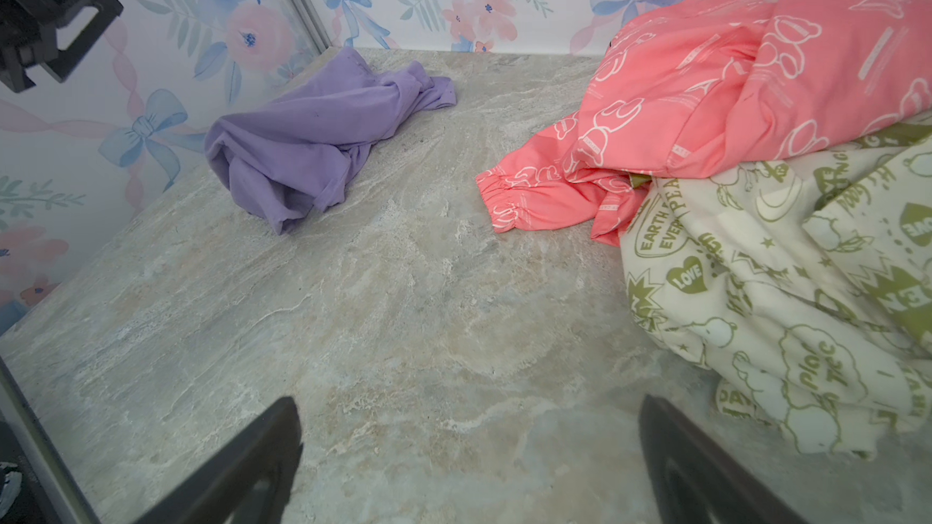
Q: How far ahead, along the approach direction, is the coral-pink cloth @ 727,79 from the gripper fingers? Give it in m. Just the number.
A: 0.217
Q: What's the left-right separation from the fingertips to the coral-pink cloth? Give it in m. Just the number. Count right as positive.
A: 0.195
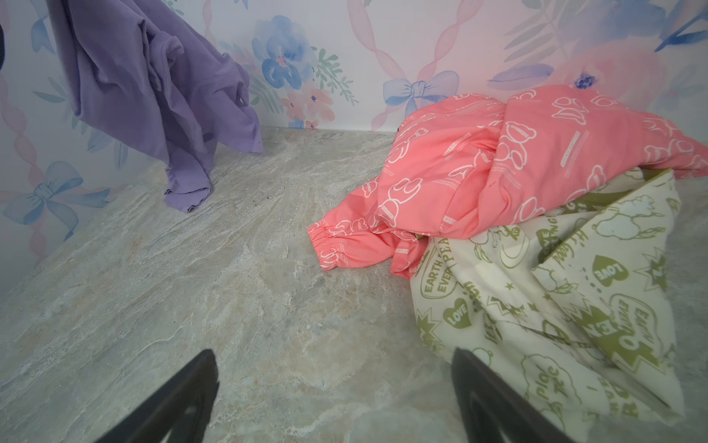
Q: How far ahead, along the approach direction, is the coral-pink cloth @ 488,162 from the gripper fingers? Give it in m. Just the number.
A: 0.201
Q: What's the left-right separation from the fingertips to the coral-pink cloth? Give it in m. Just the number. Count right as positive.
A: 0.167
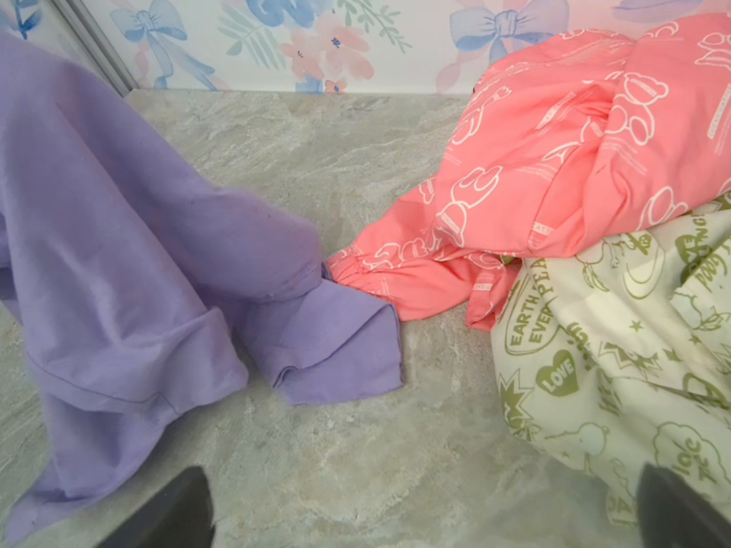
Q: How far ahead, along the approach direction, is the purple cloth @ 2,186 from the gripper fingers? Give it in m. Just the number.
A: 0.161
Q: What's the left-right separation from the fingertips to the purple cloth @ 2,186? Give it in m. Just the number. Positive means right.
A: -0.219
